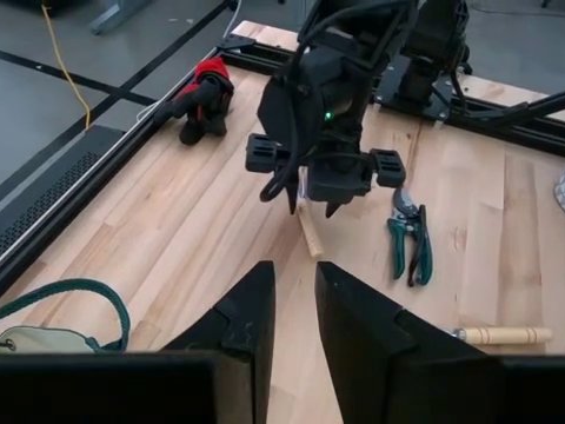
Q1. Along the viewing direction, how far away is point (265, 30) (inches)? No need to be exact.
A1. 33 inches

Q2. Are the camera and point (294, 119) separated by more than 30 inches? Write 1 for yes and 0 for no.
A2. 0

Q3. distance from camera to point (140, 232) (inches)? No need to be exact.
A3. 19 inches

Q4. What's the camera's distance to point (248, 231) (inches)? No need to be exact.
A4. 19 inches

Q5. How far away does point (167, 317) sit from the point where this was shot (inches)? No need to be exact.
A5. 16 inches

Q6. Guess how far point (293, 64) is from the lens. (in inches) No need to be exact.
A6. 12 inches

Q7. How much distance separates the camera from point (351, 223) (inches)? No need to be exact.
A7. 20 inches

